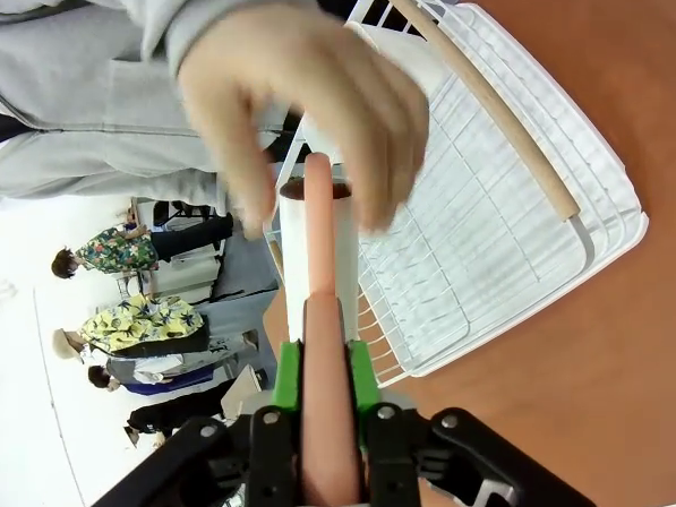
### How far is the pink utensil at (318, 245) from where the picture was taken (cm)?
about 17.7 centimetres

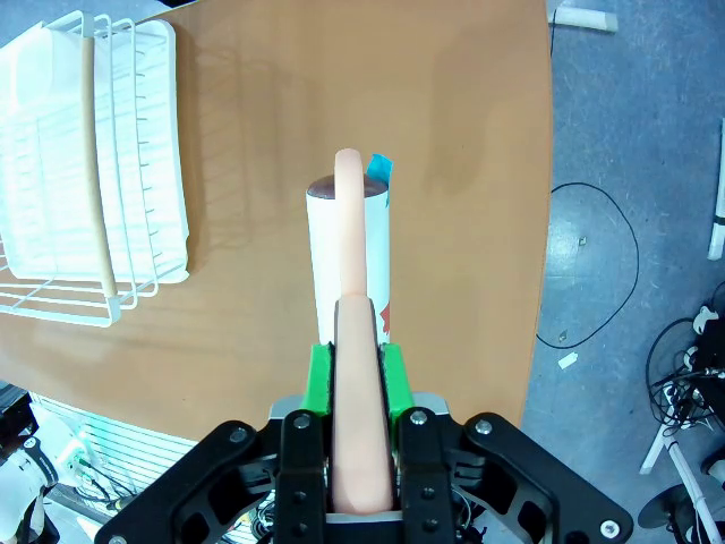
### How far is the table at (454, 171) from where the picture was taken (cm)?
about 38.5 centimetres

